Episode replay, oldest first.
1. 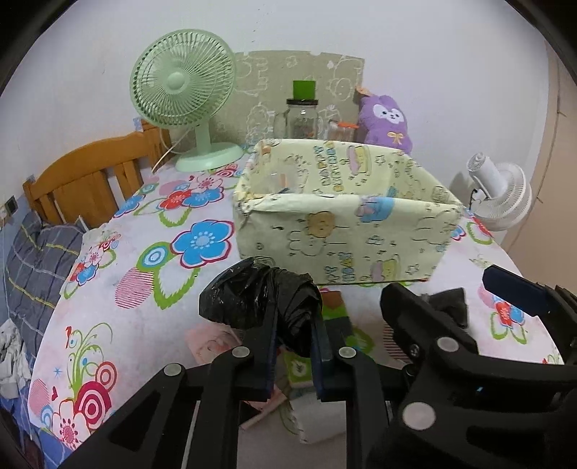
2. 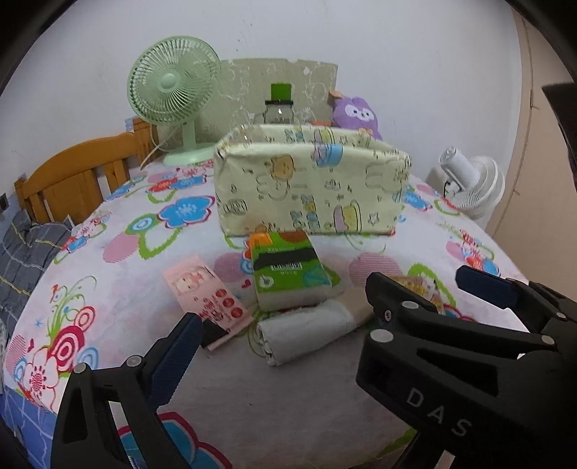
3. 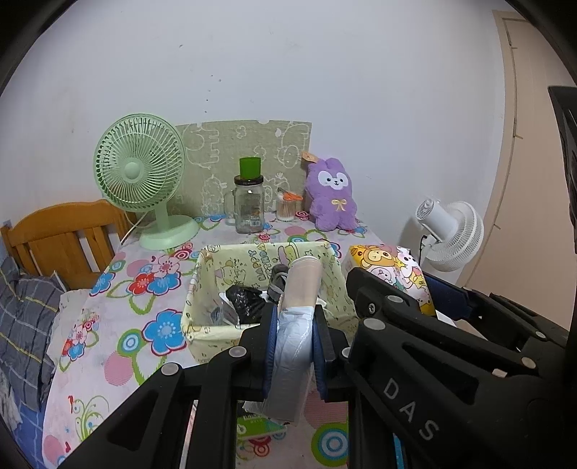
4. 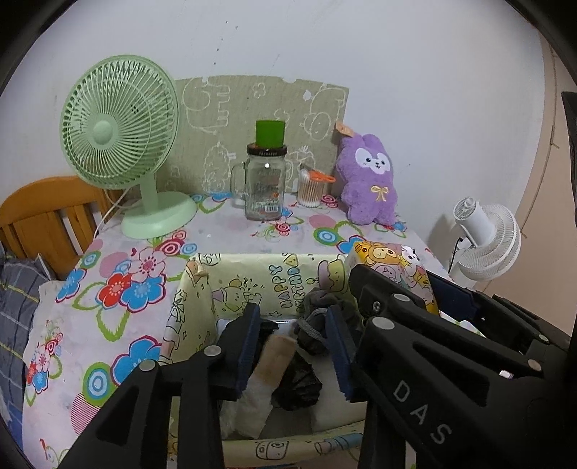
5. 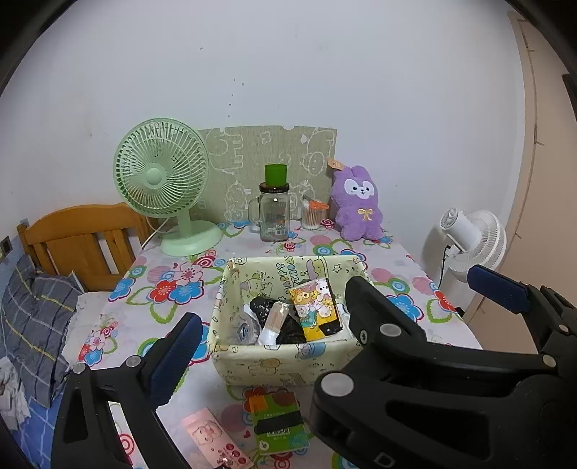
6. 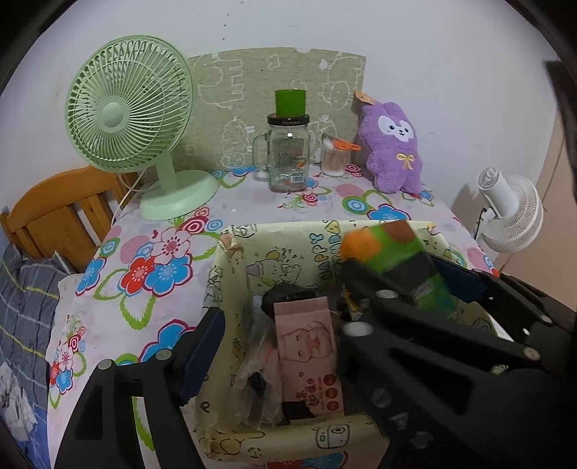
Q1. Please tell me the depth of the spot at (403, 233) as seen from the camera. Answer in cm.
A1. 13.1

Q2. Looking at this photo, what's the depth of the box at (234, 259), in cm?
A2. 17.4

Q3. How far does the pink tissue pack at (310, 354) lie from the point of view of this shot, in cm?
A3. 14.2

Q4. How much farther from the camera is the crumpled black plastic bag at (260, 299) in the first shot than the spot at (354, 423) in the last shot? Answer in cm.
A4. 4.7

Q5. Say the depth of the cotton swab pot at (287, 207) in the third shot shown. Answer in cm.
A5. 61.4

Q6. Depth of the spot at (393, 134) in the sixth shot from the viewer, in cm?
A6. 37.3

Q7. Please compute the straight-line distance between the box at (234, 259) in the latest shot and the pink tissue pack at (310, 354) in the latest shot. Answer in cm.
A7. 9.2

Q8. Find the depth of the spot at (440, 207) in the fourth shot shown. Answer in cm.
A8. 65.8

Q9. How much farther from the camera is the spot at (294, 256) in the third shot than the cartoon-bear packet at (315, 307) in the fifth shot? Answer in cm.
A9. 6.8

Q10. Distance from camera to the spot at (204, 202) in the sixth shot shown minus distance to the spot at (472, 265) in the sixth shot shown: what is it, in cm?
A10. 11.1

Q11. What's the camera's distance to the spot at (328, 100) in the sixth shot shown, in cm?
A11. 40.7

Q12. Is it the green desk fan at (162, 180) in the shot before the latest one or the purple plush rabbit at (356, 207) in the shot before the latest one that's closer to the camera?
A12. green desk fan

